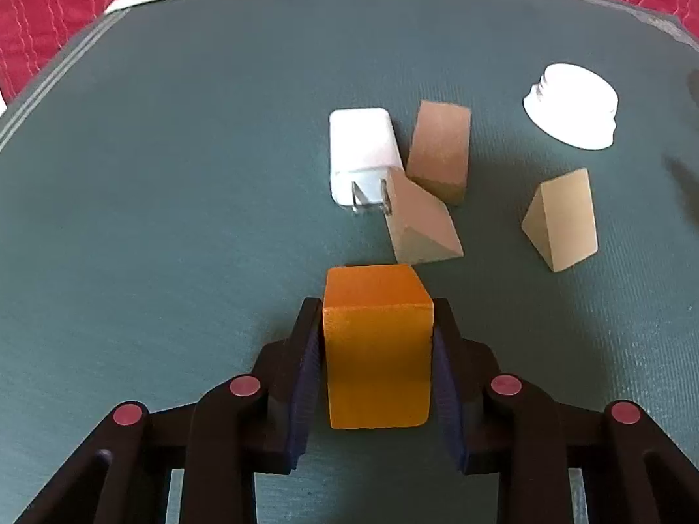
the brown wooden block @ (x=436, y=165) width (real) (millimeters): 27
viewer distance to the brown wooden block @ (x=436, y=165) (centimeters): 17.5
